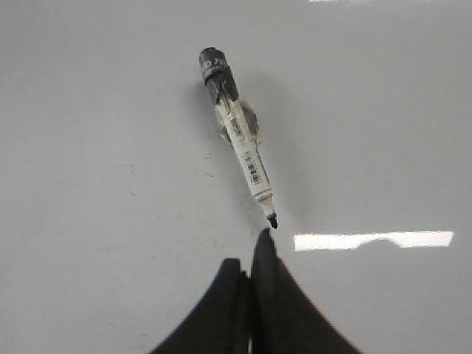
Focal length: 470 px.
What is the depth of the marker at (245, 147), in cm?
33.5
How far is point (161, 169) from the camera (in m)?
0.35
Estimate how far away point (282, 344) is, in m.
0.08
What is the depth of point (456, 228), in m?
0.34
